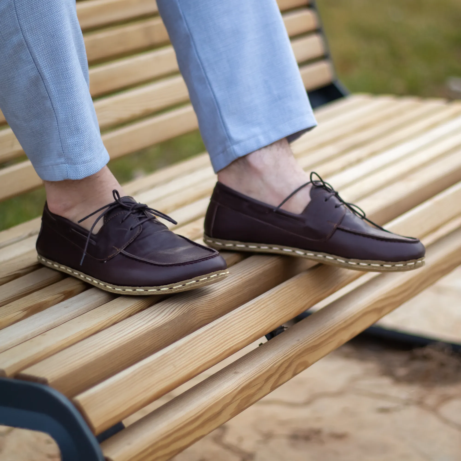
Longest visible extent of the brown leather boat shoe at x=308, y=231 in cm? Just the number. 27.3
The white stitched welt at x=317, y=255 length in cm? Just the number. 26.2
How long is the light beige rubber sole at x=315, y=255 in reality in cm? Just the number. 26.9
Does the brown leather boat shoe at x=308, y=231 surpass 20 centimetres in width? True or false? false
